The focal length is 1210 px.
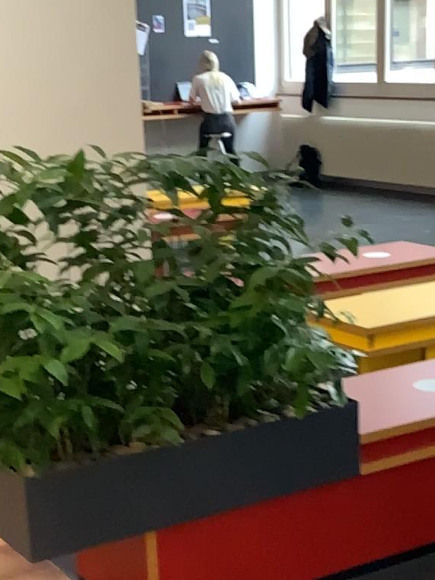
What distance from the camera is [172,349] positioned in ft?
9.86

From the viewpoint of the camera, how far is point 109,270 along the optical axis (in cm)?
305

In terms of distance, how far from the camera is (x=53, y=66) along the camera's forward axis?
376cm

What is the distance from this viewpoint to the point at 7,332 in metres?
2.93

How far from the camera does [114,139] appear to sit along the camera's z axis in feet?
13.0

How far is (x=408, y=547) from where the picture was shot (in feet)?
11.7

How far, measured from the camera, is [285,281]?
3118mm

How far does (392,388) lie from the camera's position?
364 cm
